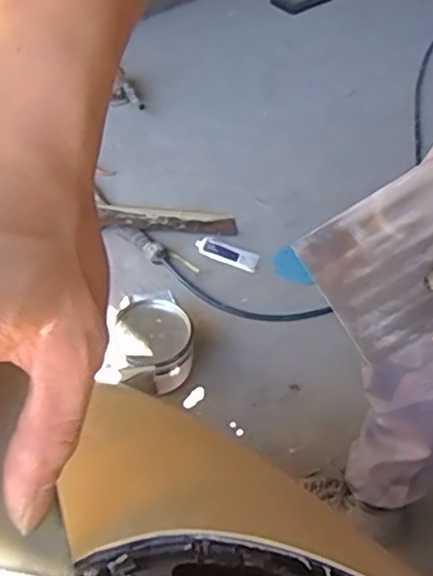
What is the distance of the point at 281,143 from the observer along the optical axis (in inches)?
65.16

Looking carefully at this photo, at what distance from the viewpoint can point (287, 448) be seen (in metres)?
1.069

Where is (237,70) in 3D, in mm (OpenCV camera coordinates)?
(62, -651, 1828)

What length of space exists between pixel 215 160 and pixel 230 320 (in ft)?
1.692

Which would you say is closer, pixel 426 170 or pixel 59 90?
pixel 59 90

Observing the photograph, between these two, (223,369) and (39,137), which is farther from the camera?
(223,369)

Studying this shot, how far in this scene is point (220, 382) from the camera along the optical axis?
1165 mm

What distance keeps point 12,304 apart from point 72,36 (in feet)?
0.345

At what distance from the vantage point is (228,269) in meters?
1.331

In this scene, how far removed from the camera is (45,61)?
220 millimetres

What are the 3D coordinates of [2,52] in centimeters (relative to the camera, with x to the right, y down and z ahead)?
(-7.6, -8.4, 22.0)

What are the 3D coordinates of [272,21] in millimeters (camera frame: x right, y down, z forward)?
(185, -879, 2001)

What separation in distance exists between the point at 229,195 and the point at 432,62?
0.919 meters

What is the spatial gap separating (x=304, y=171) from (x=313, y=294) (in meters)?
0.429

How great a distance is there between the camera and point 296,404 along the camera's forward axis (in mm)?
1117

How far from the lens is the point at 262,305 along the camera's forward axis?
50.25 inches

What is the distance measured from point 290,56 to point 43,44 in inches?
71.39

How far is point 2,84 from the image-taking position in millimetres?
217

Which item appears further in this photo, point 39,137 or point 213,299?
point 213,299

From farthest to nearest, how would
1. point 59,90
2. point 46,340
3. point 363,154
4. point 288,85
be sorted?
point 288,85 > point 363,154 > point 59,90 > point 46,340

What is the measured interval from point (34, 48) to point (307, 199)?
131.3 cm

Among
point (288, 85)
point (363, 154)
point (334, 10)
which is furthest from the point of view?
point (334, 10)

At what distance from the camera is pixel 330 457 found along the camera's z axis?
3.444ft
